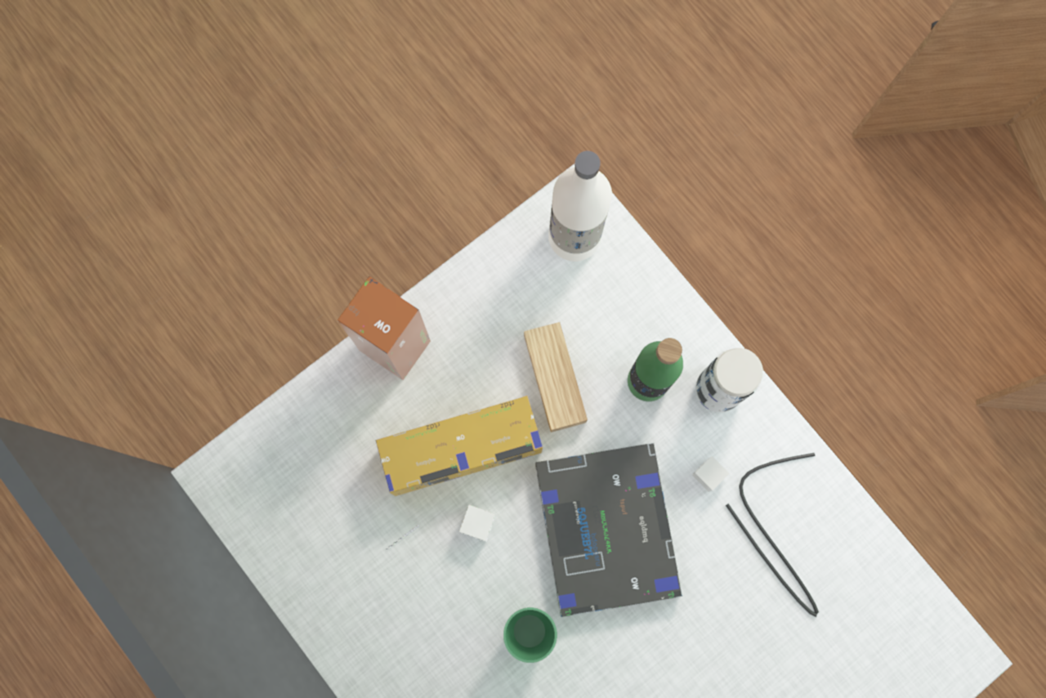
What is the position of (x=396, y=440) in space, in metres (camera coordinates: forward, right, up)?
(1.506, -0.168, -0.122)

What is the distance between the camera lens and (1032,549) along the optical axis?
2476 mm

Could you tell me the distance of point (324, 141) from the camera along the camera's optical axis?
2.645 meters

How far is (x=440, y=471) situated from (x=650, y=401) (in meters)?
0.315

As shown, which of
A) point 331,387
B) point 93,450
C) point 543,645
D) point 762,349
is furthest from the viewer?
point 762,349

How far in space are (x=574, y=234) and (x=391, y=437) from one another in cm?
36.4

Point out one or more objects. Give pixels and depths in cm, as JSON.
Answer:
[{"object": "cube", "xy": [710, 474], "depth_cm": 153.9}]

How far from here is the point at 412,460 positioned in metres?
1.501

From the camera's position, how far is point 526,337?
5.160ft

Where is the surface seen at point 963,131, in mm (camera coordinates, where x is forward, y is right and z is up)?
(2659, 1035, 510)

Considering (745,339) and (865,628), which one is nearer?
(865,628)

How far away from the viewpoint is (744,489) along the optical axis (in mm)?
1569

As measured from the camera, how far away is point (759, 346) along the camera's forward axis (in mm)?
2558

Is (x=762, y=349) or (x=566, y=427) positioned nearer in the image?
(x=566, y=427)

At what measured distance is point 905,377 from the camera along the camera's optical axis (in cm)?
254.7

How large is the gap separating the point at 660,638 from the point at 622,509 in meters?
0.182

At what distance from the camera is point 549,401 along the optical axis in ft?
5.105

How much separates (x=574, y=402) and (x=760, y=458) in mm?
272
